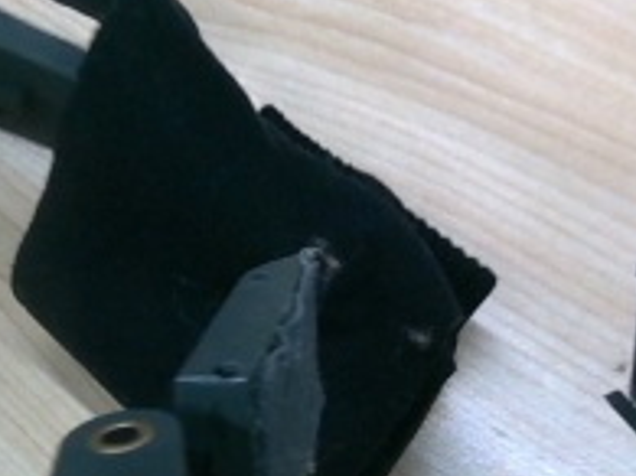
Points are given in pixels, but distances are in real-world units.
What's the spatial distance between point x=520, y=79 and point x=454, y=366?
9.5 cm
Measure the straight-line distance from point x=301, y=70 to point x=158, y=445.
17.0 cm
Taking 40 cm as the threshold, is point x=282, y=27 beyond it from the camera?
no
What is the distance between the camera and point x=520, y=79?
21.0 cm
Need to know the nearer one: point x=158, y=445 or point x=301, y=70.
point x=158, y=445
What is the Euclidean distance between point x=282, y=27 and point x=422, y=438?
13.8 cm
